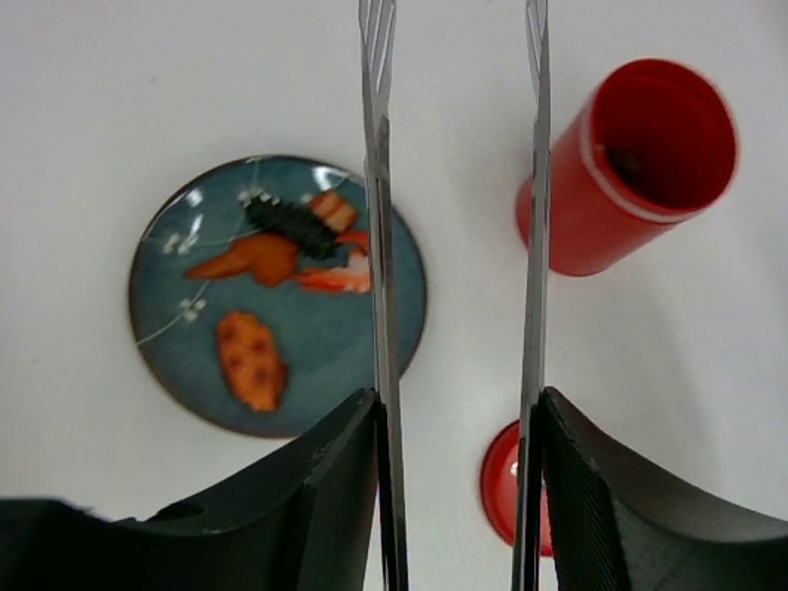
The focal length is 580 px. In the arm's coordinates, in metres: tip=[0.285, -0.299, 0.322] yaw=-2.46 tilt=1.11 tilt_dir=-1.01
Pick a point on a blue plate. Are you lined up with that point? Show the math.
Blue plate: pixel (321, 330)
Spot straight below the gripper: (370, 441)
Gap right in the picture ≈ -0.041 m
Gap up in the picture ≈ 0.082 m
Picture right, in the arm's axes = (cos(yaw), sin(yaw)) = (cos(-2.46), sin(-2.46)) = (-0.777, -0.630)
Picture up, in the arm's axes = (-sin(yaw), cos(yaw)) = (0.630, -0.777)
Move = gap right × picture right + gap up × picture up = -0.041 × (-0.777, -0.630) + 0.082 × (0.630, -0.777) = (0.084, -0.038) m
Target = tip + move = (0.285, -0.299) + (0.084, -0.038) = (0.369, -0.337) m
Length of the move = √(0.084² + (-0.038)²) = 0.092 m
Lined up (within 0.02 m)? 0.092 ≥ 0.02, so no
